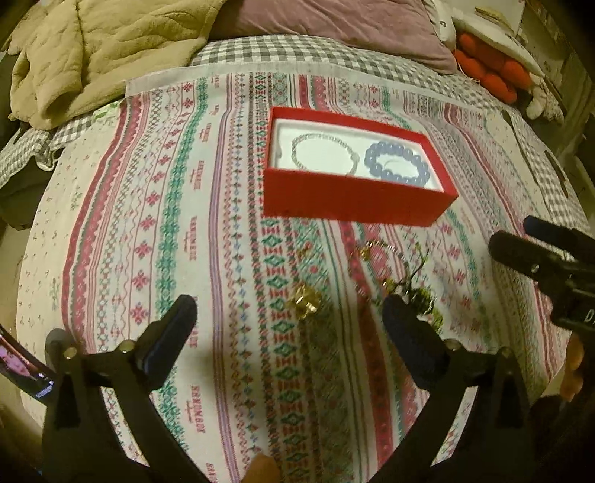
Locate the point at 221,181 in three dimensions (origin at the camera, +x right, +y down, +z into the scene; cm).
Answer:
(-6.5, -5.2, 21.5)

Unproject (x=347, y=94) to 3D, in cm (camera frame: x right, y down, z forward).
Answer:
(9.9, -23.3, 32.2)

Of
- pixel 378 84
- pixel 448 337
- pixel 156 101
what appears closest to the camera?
pixel 448 337

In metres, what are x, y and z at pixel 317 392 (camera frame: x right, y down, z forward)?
(0.021, 0.114, 0.135)

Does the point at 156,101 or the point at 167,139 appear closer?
the point at 167,139

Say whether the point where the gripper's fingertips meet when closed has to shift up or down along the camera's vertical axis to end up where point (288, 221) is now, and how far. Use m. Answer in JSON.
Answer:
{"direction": "up", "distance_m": 0.046}

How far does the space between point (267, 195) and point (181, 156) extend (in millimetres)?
128

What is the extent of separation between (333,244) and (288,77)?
286 mm

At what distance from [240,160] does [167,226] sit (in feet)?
0.339

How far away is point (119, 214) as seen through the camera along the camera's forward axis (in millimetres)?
200

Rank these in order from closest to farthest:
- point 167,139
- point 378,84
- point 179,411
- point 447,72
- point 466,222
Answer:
point 179,411 < point 466,222 < point 167,139 < point 378,84 < point 447,72

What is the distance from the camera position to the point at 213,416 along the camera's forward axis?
12.0 cm

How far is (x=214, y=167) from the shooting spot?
0.223 m

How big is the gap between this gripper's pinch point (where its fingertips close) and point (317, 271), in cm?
5.9

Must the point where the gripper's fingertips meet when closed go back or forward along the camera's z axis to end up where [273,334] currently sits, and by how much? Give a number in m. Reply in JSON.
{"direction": "forward", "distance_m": 0.026}

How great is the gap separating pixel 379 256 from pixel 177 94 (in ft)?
1.205

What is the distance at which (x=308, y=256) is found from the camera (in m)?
0.189

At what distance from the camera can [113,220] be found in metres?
0.199

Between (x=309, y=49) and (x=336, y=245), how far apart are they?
39.5cm

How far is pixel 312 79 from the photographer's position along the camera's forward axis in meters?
0.313

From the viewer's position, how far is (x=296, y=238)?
0.195m

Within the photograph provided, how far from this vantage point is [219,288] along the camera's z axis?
17.1cm

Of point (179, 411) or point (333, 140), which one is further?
point (333, 140)

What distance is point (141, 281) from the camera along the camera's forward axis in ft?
0.540

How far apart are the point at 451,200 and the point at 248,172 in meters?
0.206

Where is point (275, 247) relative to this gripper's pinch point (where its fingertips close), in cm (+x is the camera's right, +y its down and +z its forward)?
(-1.0, -2.4, 5.9)

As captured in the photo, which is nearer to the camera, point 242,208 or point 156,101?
point 242,208
